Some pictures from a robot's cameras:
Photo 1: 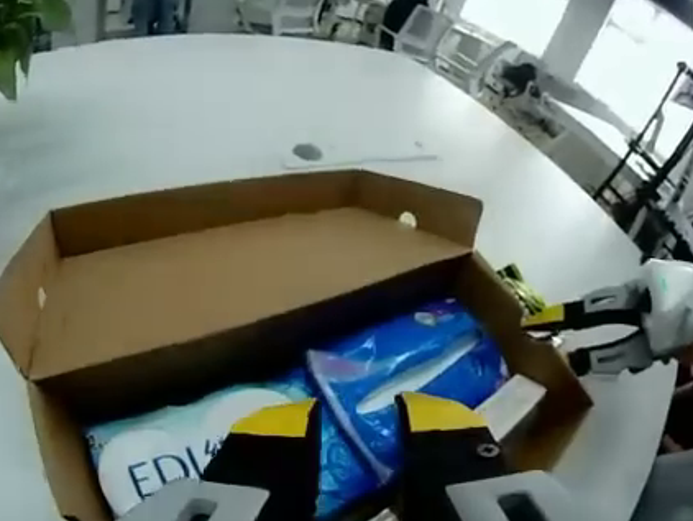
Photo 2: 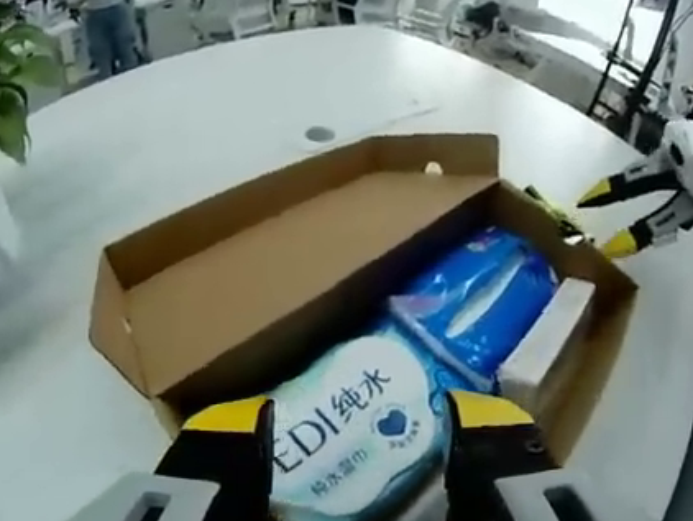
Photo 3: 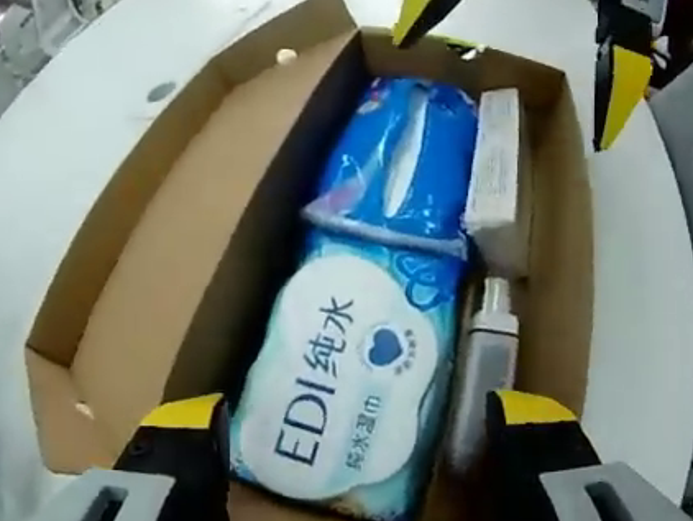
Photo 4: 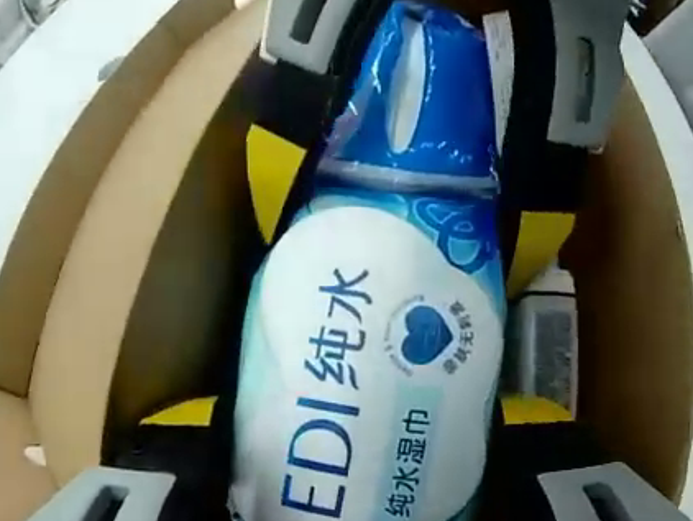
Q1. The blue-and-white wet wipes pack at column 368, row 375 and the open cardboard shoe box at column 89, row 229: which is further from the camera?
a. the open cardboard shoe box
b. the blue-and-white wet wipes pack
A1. a

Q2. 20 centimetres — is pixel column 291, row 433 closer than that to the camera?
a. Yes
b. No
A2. a

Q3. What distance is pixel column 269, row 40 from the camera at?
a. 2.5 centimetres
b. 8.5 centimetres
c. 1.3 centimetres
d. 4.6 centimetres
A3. b

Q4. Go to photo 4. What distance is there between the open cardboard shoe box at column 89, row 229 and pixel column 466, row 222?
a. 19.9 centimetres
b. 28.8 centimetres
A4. a

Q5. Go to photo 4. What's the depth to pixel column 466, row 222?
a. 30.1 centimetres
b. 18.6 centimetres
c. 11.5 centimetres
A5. c

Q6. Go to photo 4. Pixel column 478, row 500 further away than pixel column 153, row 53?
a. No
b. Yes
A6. a

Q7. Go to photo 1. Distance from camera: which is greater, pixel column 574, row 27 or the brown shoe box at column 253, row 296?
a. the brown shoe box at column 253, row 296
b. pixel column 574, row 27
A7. b

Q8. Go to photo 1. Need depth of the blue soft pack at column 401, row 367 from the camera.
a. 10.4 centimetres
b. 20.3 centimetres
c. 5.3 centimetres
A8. b

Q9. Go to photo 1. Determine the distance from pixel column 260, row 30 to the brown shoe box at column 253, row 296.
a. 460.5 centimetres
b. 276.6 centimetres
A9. b

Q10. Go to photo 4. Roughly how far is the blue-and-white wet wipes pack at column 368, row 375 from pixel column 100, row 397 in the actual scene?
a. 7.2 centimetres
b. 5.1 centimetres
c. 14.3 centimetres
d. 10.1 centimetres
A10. a

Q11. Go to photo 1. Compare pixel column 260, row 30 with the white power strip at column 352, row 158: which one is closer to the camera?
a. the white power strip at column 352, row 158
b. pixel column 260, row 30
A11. a

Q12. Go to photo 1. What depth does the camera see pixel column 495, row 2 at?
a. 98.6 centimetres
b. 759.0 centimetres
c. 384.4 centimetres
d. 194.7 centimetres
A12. c

